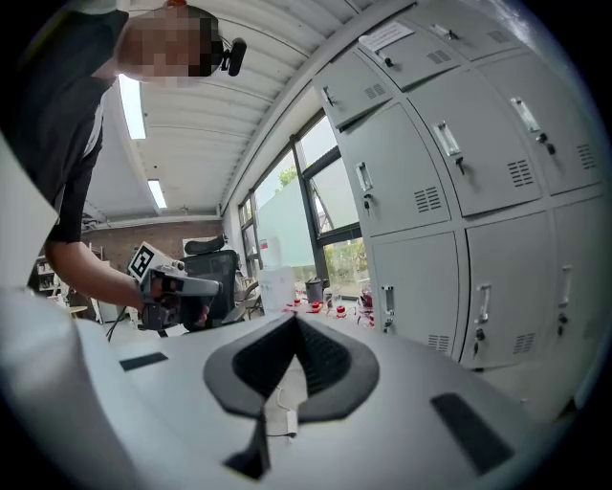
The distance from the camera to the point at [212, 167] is 8.1 ft.
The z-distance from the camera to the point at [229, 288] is 3.1 ft.
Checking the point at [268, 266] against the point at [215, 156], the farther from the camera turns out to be the point at [215, 156].
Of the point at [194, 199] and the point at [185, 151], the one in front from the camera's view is the point at [185, 151].
